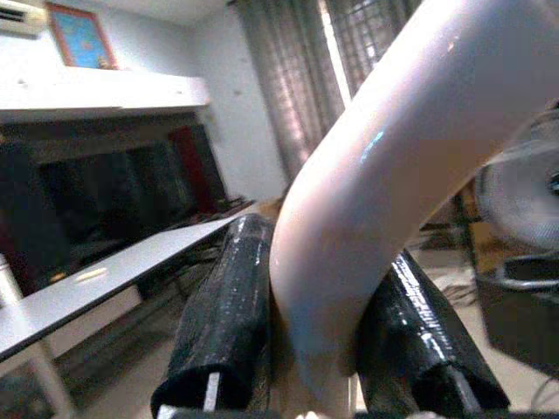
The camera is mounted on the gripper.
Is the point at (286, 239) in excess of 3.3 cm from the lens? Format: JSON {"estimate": true}
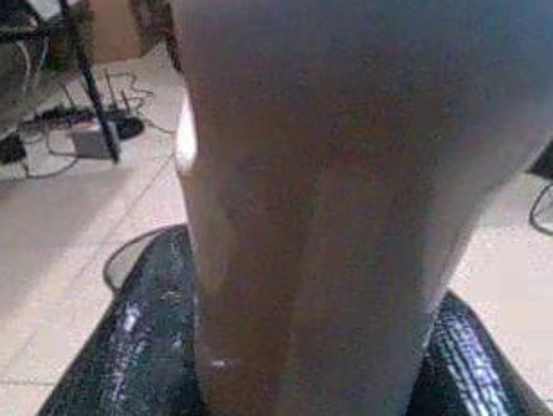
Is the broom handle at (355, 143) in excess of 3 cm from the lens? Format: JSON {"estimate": true}
